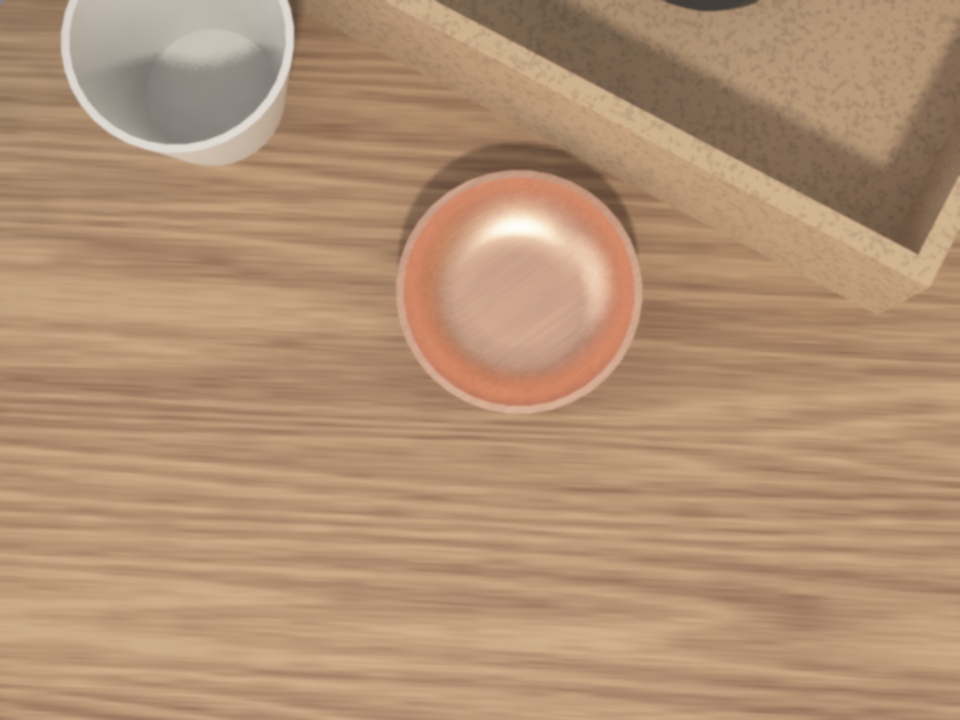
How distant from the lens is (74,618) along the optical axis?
0.627m

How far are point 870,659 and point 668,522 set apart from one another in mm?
101

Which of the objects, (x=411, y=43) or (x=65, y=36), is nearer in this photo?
(x=65, y=36)

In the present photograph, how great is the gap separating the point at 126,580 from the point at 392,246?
180 millimetres

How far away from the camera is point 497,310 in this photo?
63.6cm

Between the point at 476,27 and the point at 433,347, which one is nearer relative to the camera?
the point at 476,27

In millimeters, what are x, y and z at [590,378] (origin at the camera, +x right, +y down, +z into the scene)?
(45, 8, 615)

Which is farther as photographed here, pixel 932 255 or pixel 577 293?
pixel 577 293

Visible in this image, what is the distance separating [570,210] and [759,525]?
0.155m

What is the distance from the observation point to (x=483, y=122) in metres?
0.649

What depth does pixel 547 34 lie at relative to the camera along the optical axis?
65.0 centimetres

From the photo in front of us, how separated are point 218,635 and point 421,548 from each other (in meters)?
0.092

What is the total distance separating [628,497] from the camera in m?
0.632

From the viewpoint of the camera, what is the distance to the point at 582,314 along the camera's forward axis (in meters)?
0.636

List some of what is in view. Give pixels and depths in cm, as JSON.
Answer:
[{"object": "cup", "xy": [182, 72], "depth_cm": 64.8}]

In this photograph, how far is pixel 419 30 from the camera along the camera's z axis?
23.27 inches

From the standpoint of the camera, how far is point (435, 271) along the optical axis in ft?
2.077

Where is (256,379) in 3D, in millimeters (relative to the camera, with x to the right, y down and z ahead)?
(-95, 8, 638)
